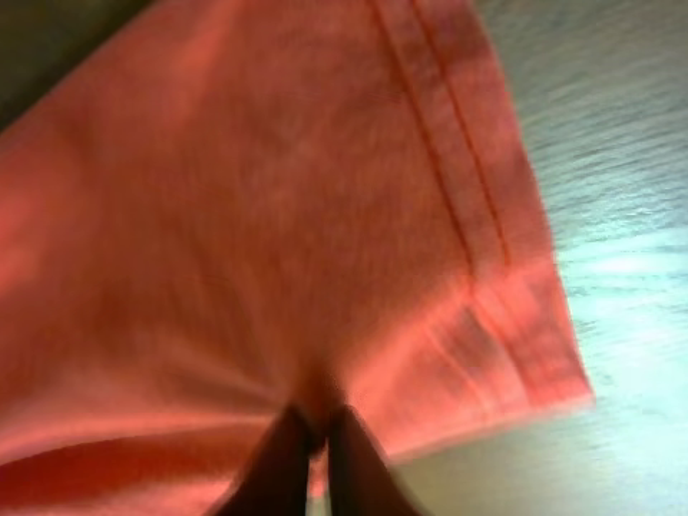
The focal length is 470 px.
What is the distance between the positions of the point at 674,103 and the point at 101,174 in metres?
0.152

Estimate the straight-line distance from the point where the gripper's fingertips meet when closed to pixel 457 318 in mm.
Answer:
61

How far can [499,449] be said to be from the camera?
0.628ft

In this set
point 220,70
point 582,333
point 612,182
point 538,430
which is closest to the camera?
point 220,70

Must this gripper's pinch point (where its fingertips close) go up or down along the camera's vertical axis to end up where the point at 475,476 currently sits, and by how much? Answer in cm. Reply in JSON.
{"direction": "down", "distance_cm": 5.9}

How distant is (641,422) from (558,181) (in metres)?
0.111

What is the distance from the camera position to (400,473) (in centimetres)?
19.9

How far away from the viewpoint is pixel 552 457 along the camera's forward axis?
0.194 meters

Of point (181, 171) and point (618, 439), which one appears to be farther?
point (618, 439)

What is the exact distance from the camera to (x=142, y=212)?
0.420 feet

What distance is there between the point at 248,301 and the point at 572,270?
10.1 centimetres

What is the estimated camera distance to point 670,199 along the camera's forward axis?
137 millimetres

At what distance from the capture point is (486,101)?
0.388ft

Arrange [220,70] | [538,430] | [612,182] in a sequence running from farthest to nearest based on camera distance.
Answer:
[538,430] → [612,182] → [220,70]

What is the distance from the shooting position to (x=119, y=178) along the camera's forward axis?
0.124m

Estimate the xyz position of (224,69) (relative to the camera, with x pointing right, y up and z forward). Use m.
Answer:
(-0.030, 0.047, 0.114)

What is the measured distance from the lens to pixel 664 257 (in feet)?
0.482

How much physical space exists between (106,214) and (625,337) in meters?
0.171

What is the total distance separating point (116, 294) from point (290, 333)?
2.16 inches

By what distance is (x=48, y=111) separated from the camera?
0.380 ft

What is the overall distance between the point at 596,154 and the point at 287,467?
11.7cm

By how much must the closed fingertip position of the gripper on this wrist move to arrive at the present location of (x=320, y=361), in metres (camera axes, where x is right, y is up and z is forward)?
(-0.001, 0.004, 0.042)

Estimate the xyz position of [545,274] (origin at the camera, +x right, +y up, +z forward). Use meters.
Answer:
(0.060, -0.005, 0.142)

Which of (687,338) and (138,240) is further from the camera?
(687,338)

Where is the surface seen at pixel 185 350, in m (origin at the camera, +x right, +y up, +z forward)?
(-0.050, -0.029, 0.144)

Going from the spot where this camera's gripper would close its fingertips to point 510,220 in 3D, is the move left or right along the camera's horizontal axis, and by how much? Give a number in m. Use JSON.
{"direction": "right", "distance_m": 0.052}

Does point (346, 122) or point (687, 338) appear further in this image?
point (687, 338)
